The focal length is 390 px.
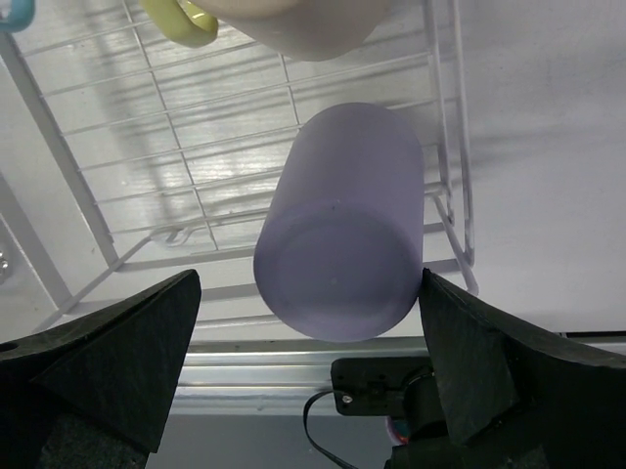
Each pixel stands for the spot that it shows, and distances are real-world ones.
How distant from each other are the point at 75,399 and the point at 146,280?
317 mm

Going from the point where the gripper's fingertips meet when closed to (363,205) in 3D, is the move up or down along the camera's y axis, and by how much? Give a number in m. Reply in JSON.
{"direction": "up", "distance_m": 0.027}

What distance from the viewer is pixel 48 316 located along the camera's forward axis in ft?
1.33

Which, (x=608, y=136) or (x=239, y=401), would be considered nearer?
(x=608, y=136)

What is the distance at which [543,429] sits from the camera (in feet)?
0.22

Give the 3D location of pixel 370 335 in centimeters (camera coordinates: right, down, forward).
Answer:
(1.9, 3.9, 14.5)

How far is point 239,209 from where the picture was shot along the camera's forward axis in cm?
32.3

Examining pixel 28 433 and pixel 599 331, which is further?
pixel 599 331

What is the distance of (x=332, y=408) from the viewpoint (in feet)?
1.34

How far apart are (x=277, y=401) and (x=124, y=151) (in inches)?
11.47

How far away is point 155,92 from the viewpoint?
0.29 meters

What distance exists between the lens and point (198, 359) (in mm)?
402

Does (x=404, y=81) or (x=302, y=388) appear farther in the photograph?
(x=302, y=388)

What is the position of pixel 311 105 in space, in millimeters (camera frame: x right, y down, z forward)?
(-7, -93, 280)

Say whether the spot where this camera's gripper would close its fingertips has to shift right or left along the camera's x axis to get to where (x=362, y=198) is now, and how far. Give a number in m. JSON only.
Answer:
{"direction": "right", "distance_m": 0.019}

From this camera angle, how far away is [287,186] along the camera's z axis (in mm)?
148

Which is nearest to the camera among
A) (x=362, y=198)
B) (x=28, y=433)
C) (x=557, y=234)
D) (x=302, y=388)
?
(x=28, y=433)

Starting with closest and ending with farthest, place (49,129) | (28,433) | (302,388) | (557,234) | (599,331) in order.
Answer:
(28,433)
(49,129)
(557,234)
(599,331)
(302,388)

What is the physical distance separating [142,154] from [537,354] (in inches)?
12.54

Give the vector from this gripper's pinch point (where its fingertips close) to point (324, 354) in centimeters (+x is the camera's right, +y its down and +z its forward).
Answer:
(0.9, 10.1, 22.8)

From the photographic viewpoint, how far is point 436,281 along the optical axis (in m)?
0.13

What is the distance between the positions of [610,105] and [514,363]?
0.880 feet

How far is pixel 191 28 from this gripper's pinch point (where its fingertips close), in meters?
0.13

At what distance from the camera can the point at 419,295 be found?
151 millimetres

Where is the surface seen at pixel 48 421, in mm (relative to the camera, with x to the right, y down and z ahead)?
(-50, 34, 69)

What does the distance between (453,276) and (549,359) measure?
26.9 cm

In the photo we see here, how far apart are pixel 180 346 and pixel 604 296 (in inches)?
13.57
